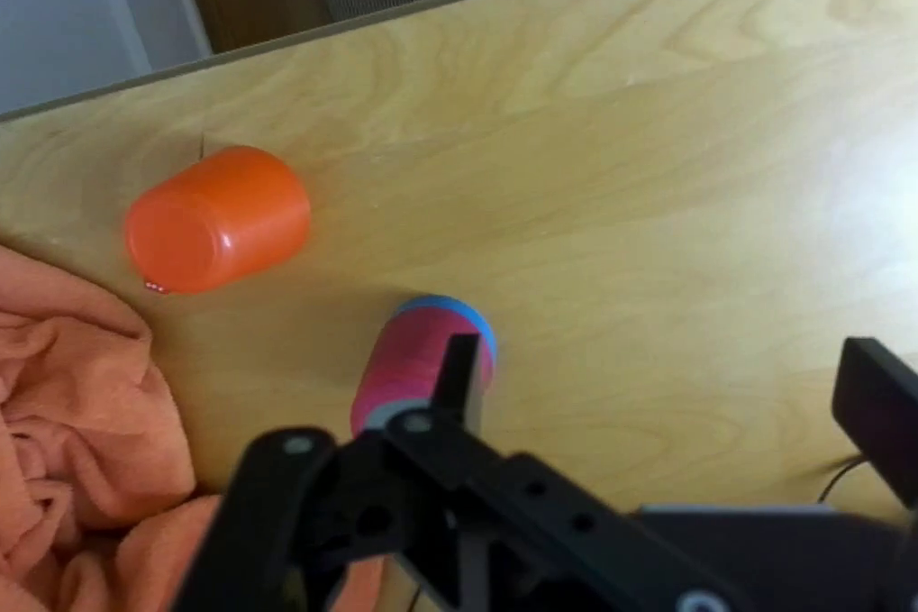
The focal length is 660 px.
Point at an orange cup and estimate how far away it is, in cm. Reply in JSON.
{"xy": [218, 223], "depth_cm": 33.5}
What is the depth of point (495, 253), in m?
0.42
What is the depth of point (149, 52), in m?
1.02
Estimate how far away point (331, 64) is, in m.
0.39
